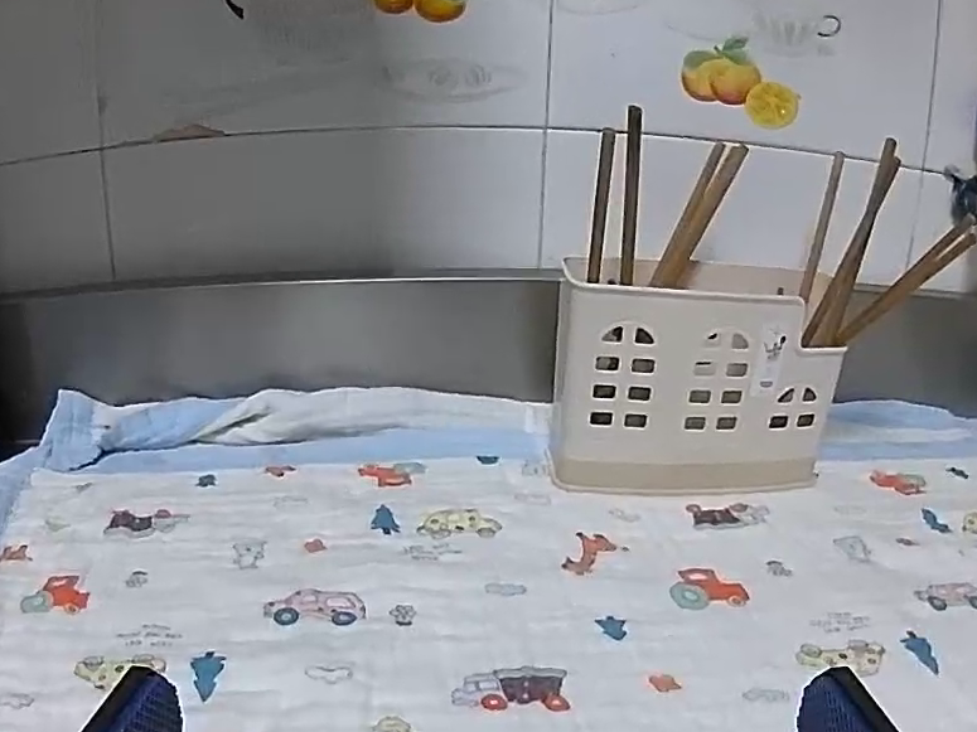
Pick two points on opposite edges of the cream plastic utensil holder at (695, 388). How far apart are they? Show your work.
Actual size ≈ 15.5 cm
Opposite edges: (695, 492), (701, 264)
Apparent size = √((701 - 695)² + (492 - 264)²) = 228 px
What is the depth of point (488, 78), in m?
0.505
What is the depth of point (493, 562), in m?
0.443
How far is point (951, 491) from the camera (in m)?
0.521
